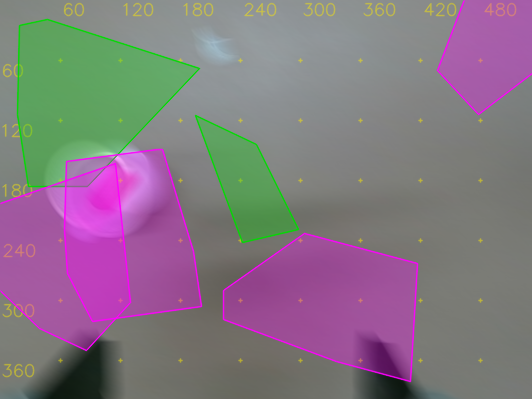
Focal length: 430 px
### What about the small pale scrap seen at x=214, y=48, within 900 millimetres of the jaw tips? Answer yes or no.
Yes.

